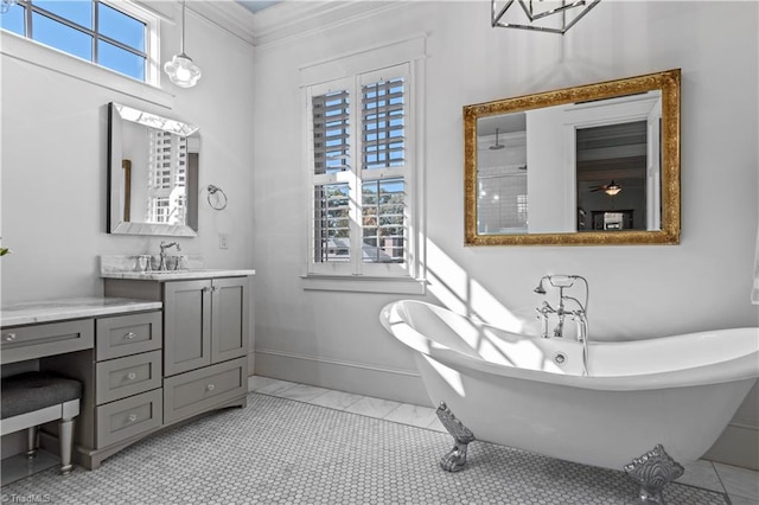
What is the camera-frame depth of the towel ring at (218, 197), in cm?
351.6
